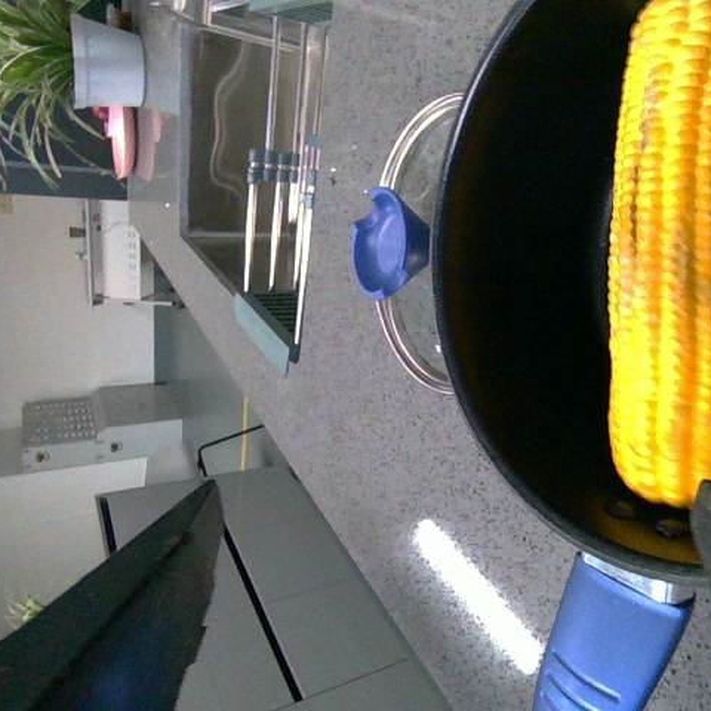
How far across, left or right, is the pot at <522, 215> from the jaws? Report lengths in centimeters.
Estimate: 4.0 centimeters right.
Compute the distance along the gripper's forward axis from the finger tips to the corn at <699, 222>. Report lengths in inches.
Still 3.4 inches.
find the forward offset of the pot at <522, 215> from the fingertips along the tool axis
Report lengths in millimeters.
About 149 millimeters along the axis.
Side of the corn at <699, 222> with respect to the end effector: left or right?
I'm going with right.
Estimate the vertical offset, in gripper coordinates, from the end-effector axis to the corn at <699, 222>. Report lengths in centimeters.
Move 2.1 centimeters up.
